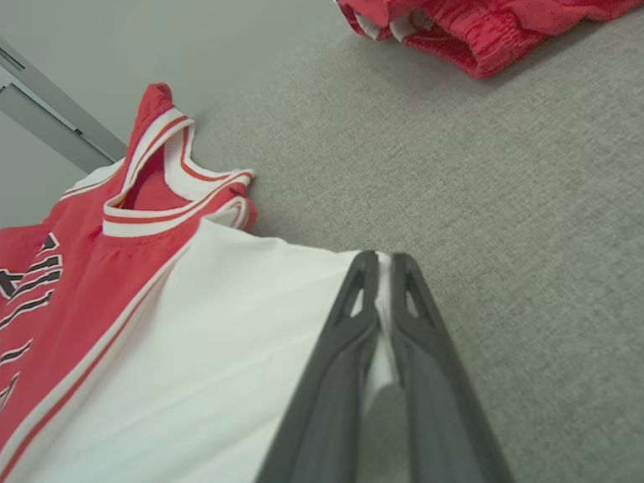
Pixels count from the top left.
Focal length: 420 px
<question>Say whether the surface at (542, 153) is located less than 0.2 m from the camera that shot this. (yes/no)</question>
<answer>Yes</answer>
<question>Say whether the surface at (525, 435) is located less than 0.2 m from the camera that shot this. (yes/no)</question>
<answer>Yes</answer>
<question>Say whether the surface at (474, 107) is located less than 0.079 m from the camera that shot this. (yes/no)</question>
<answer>No</answer>
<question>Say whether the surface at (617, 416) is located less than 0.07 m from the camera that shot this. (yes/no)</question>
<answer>No</answer>
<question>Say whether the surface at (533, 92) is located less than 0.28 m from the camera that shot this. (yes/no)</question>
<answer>Yes</answer>
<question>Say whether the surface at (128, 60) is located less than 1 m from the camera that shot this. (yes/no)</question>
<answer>Yes</answer>
